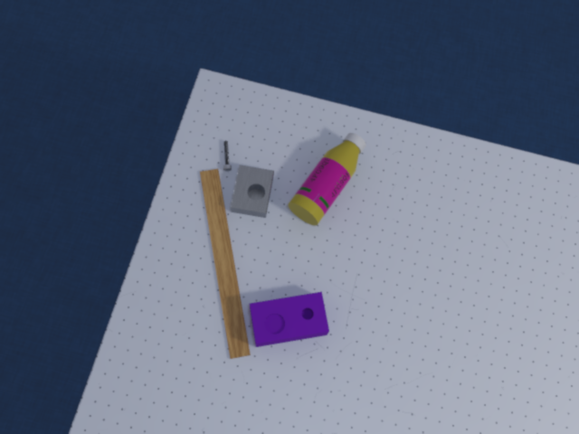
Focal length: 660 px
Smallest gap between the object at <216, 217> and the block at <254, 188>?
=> 0.007 meters.
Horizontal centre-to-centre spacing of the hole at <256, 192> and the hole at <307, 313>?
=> 0.180 meters.
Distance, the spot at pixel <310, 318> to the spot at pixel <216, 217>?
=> 0.188 meters.
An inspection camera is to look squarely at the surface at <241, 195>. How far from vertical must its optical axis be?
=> 0 deg.
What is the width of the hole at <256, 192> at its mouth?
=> 0.024 meters.
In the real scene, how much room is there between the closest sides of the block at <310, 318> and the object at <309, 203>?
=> 0.092 meters.
